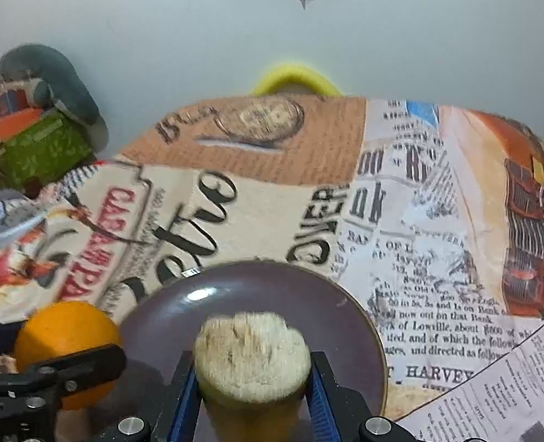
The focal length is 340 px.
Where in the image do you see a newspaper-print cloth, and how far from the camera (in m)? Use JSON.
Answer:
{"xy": [453, 256], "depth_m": 0.270}

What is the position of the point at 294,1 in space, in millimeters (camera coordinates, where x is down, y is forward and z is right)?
(-768, 1000, 88)

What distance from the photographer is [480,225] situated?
0.926 ft

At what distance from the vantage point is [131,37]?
1167 millimetres

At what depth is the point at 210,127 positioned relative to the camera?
47.4 centimetres

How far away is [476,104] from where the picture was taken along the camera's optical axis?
1.04 m

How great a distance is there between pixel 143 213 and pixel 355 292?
0.26 meters

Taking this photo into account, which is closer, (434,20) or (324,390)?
(324,390)

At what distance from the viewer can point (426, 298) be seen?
0.791 ft

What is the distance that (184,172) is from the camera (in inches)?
16.69

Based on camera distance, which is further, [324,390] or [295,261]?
[295,261]

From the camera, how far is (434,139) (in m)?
0.39

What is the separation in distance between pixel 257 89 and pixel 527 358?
1205mm

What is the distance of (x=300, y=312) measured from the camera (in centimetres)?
22.7

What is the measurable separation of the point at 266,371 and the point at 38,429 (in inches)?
3.16

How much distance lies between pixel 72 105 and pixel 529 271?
159.6 cm

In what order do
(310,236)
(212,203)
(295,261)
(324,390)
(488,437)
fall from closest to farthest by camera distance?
(324,390)
(488,437)
(295,261)
(310,236)
(212,203)

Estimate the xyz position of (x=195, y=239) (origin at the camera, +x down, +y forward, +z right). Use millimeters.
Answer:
(18, 339, -78)
